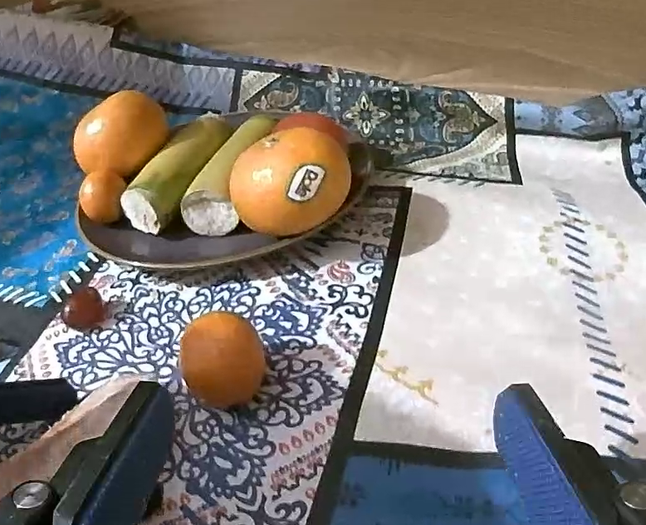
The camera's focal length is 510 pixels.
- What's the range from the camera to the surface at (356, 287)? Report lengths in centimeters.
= 25.6
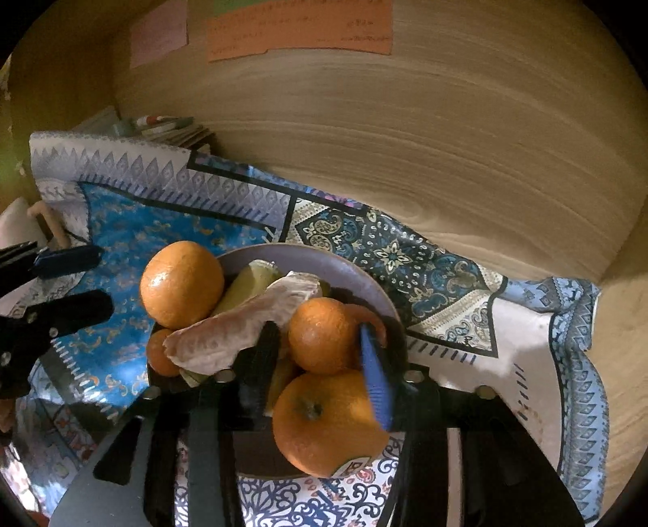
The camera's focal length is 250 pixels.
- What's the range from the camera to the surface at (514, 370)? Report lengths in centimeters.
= 16.1
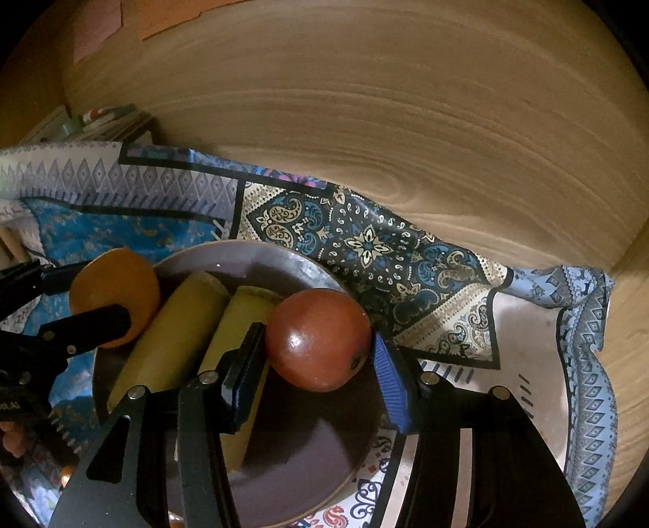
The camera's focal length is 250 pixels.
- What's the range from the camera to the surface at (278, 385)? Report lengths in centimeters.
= 13.4
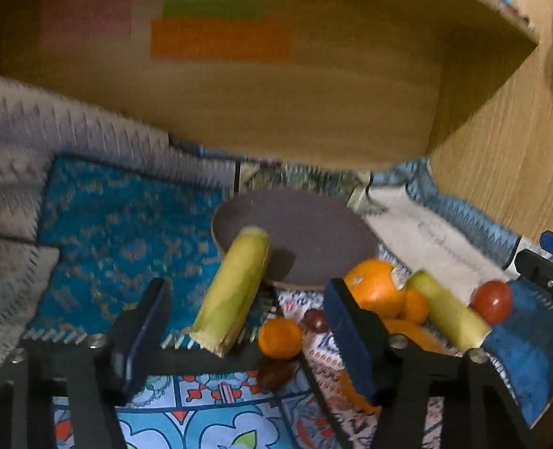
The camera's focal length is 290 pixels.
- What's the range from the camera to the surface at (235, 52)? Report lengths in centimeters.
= 35.6
